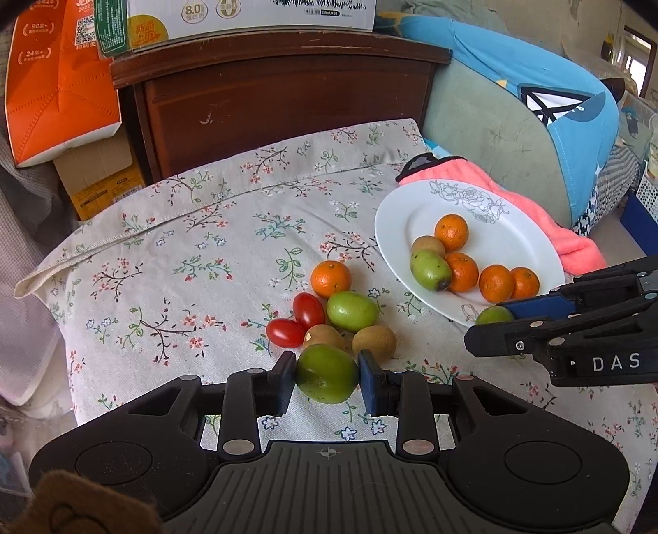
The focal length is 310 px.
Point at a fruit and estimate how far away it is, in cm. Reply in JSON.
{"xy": [327, 373], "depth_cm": 13.4}
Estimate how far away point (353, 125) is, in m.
0.411
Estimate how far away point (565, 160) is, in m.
0.309
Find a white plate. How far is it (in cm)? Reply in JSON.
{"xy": [503, 236], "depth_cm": 29.3}
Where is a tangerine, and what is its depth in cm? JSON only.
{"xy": [330, 277], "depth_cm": 22.1}
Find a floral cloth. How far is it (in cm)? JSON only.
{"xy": [172, 284], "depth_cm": 23.2}
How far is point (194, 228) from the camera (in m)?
0.286
